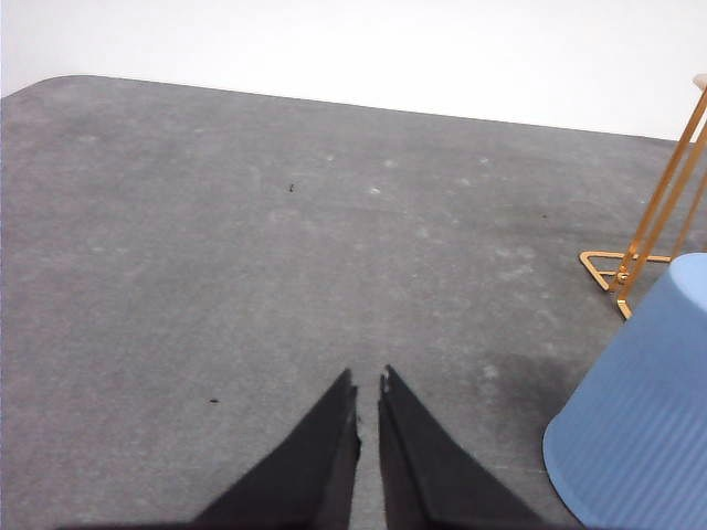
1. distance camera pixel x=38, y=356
26.2 centimetres
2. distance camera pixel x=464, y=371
28.7 centimetres
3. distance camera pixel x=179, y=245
36.1 centimetres
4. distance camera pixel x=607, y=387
20.1 centimetres
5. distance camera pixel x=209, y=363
27.0 centimetres
